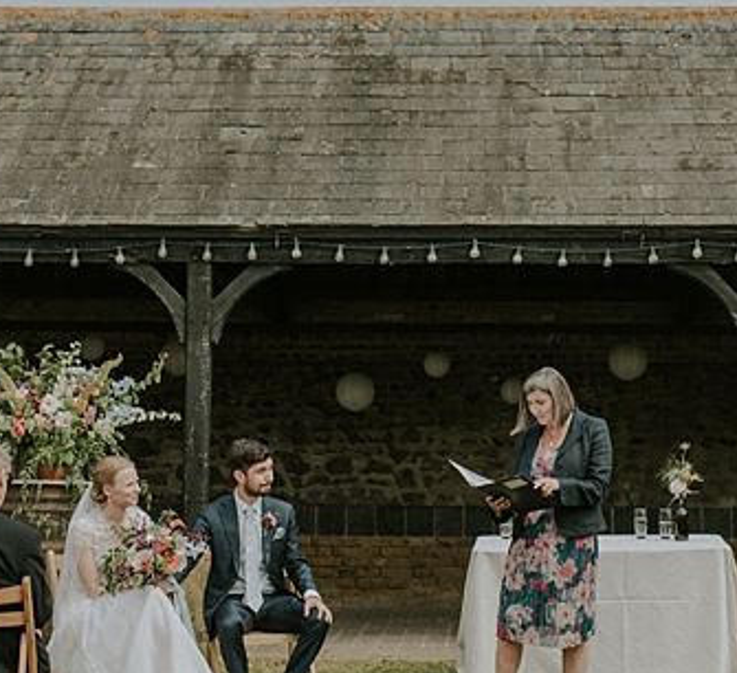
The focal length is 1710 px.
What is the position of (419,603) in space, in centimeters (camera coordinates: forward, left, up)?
(1373, -39, -209)

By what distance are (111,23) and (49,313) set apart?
2.49 metres

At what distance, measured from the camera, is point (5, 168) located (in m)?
11.9

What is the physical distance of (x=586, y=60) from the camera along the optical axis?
13567 mm

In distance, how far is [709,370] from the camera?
1410 centimetres

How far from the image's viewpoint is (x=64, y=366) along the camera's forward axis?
10.1m

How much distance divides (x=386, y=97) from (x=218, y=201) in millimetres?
2088

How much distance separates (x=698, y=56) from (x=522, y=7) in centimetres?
155

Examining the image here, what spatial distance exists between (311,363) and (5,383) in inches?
178

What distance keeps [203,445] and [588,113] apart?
12.8 ft

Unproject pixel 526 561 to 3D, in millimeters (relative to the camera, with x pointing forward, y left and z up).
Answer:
(7360, -656, -939)

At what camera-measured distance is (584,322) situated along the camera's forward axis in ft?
45.7

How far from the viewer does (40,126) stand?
12507mm

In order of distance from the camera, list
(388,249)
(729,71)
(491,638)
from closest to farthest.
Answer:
(491,638) → (388,249) → (729,71)

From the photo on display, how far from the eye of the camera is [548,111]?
42.0ft

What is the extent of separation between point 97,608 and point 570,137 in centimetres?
615

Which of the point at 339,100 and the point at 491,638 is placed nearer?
the point at 491,638

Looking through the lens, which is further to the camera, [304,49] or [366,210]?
[304,49]

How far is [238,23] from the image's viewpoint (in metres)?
14.2

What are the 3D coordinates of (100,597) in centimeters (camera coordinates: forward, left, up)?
(746, 117, -113)

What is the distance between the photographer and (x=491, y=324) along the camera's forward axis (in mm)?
13907

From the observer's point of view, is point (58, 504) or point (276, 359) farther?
point (276, 359)

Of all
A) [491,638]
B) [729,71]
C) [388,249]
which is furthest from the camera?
[729,71]
